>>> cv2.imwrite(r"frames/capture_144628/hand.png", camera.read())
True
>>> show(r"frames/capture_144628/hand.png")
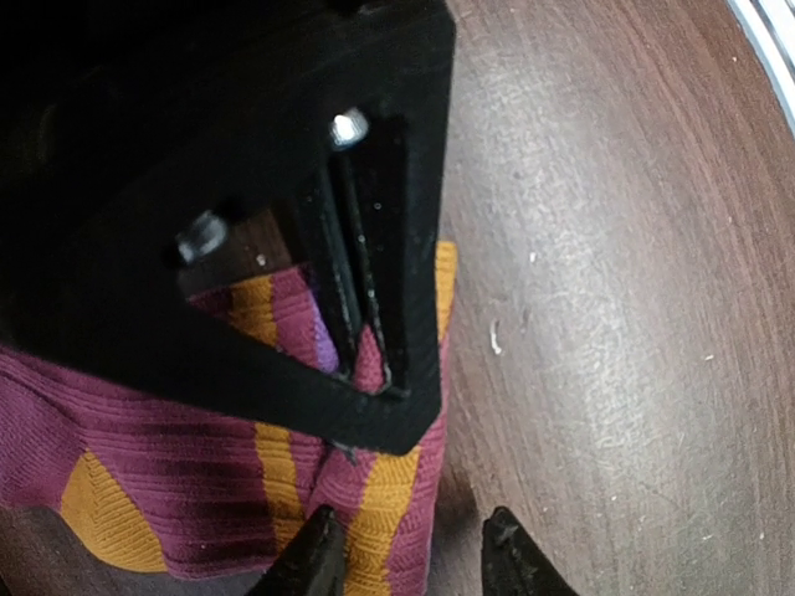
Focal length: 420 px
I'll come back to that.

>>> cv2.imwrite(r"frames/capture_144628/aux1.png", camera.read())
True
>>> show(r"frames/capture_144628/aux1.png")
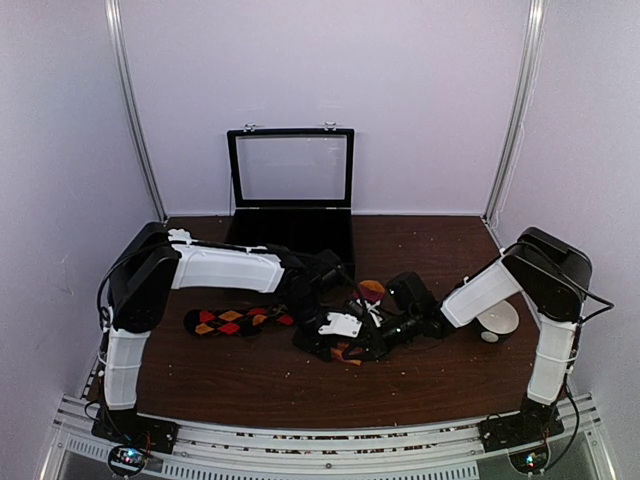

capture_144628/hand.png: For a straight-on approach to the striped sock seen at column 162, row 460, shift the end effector 66 mm to the left and 12 mm up.
